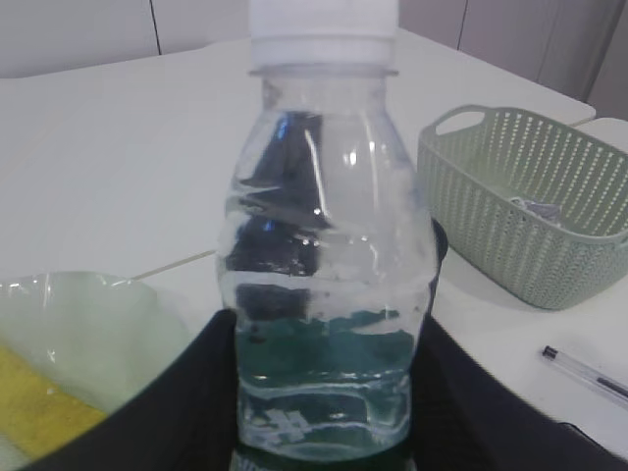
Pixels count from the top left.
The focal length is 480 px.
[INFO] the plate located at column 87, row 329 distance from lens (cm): 36.7
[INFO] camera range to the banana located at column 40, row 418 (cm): 29.6
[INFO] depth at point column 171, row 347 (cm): 33.3
